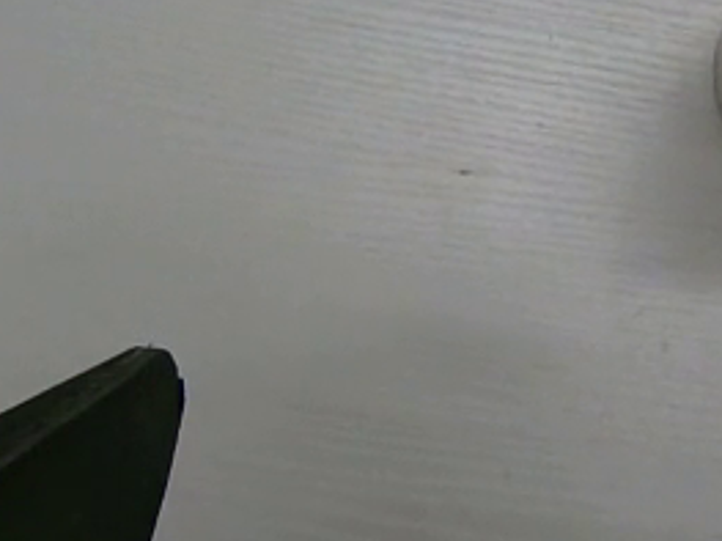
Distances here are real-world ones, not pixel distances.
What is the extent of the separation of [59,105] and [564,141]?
0.471 ft

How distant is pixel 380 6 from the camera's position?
0.312 m

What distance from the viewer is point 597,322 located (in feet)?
0.987

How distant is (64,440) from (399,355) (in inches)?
7.47

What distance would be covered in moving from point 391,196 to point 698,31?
102mm

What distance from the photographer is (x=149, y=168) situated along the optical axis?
12.38 inches

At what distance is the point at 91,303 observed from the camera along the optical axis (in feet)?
1.027

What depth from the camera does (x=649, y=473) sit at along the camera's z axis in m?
0.297

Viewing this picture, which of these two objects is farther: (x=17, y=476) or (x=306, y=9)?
(x=306, y=9)

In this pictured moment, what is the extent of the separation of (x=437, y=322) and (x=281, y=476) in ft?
0.199

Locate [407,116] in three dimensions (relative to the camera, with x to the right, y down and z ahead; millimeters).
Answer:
(14, -44, 309)

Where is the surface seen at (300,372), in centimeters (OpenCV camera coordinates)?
(-1.6, 2.8, 30.7)

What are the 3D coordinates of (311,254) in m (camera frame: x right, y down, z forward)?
(-0.013, -0.005, 0.309)

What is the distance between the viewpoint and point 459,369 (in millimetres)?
303

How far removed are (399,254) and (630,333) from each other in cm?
6.9

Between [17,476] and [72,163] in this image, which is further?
[72,163]

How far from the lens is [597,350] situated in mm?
300

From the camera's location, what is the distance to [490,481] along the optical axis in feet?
0.985

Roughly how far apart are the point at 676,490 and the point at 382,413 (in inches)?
3.36

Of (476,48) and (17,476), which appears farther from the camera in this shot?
(476,48)

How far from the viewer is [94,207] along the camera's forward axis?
315mm
